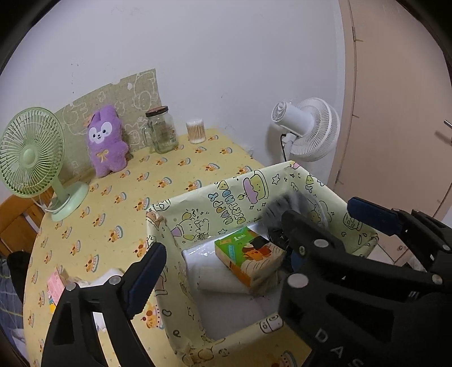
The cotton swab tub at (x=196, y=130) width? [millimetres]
56 millimetres, roughly.
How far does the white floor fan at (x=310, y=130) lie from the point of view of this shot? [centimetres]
Maybe 59.4 centimetres.
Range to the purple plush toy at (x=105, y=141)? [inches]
It's roughly 16.0 inches from the lens.
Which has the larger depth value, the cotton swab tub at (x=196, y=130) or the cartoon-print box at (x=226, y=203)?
My answer is the cotton swab tub.
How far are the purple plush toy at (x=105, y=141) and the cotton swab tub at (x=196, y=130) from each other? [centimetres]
28.8 centimetres or so.
